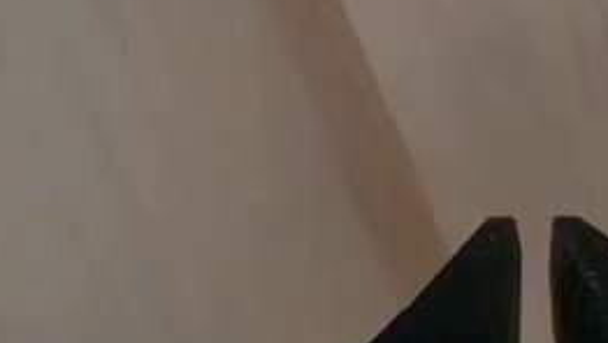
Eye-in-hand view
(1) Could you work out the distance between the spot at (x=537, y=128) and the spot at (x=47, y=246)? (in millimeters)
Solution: 104 mm
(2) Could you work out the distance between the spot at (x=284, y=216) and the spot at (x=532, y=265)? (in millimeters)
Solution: 52 mm
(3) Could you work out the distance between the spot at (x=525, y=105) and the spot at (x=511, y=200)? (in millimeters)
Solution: 19 mm
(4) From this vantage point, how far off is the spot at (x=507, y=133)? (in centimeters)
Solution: 14.6 cm
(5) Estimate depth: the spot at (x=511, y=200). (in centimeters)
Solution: 14.7 cm
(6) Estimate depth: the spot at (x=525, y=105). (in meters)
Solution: 0.144 m
